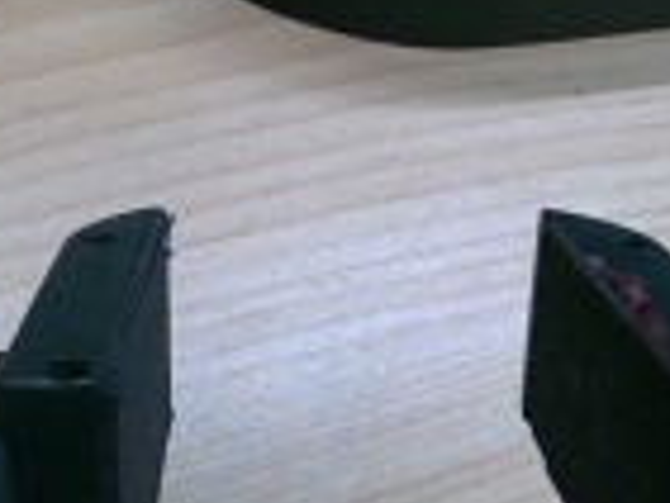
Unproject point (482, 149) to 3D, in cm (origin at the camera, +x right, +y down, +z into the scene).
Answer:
(2.8, -1.9, 19.9)

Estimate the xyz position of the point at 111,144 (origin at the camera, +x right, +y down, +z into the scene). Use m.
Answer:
(-0.039, -0.019, 0.178)

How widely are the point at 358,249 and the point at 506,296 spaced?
0.03 m

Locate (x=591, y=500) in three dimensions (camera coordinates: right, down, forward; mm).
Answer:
(22, 22, 92)

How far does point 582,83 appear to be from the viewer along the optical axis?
0.22m

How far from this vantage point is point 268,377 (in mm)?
161

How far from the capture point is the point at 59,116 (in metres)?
0.18

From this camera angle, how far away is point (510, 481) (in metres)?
0.16

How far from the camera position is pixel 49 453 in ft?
0.24

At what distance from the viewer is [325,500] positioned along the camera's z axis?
0.502 feet

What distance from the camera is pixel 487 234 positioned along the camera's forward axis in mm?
188

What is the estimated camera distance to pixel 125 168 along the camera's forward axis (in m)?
0.18

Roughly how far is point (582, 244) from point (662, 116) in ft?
0.43

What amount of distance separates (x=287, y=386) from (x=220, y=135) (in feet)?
0.16

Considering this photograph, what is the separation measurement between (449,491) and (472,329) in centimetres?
2.9

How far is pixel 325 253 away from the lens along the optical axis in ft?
0.58

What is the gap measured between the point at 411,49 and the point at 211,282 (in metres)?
0.07
